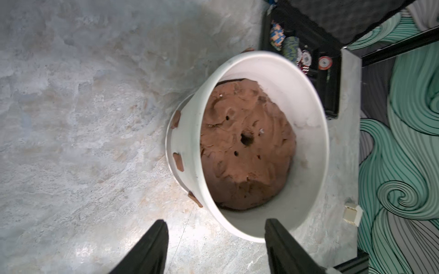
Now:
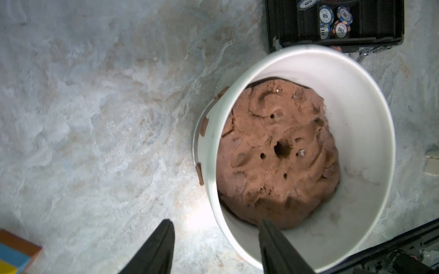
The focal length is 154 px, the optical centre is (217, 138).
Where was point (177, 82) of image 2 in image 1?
[178, 84]
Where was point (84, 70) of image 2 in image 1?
[90, 38]
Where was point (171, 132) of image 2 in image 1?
[160, 126]
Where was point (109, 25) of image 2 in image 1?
[132, 14]
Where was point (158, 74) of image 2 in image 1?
[163, 71]
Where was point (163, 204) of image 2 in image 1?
[128, 197]
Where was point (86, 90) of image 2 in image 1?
[86, 57]
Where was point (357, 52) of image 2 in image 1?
hidden
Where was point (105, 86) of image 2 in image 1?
[107, 61]
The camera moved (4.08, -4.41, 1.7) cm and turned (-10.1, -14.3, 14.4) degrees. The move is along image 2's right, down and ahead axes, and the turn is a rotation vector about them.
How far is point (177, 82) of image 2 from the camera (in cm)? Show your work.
Same point in image 1: (178, 84)
Lens distortion: small
With the camera's turn undone = (178, 84) rotated by (10.1, 14.3, -14.4) degrees = (200, 62)
Shift in x = 200 - 177 = 23 px
Pixels from centre = 200 - 217 = -17 px
Depth = (focal length · move right - pixels from centre · move ahead) / shift = (154 · 4.08 - (-17) · 1.7) / 23 = (628.32 - (-28.9)) / 23 = 657.22 / 23 = 28.6 cm
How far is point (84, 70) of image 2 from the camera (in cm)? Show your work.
Same point in image 1: (90, 38)
Lens distortion: small, but non-square pixels can throw off triangulation
Depth ≈ 25.0 cm
